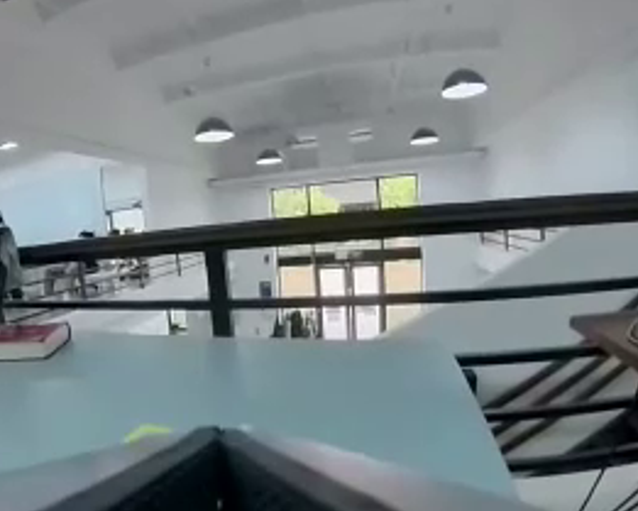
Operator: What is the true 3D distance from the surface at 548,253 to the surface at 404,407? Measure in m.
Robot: 2.48 m
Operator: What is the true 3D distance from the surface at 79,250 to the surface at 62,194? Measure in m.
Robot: 5.27 m
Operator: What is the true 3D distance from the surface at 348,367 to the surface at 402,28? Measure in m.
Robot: 5.72 m
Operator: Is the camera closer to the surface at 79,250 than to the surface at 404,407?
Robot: no
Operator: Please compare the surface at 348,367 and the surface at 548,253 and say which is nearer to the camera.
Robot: the surface at 348,367
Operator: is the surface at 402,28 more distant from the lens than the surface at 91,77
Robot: yes
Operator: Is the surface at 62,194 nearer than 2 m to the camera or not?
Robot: no
